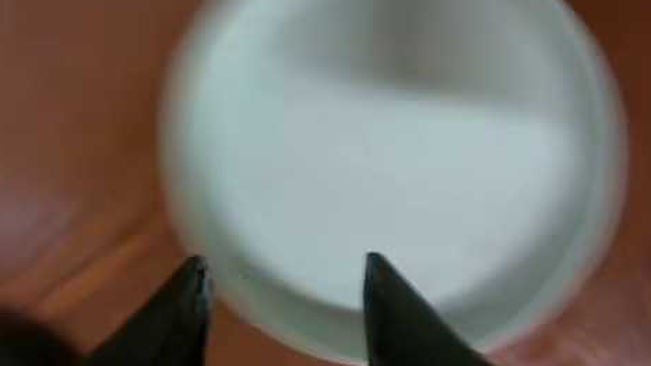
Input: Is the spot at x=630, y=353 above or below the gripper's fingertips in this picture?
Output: below
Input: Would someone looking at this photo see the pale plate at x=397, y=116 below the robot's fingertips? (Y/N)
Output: N
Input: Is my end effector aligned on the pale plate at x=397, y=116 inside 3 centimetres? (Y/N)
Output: N
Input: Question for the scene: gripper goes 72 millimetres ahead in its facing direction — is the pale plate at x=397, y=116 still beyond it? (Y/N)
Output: Y
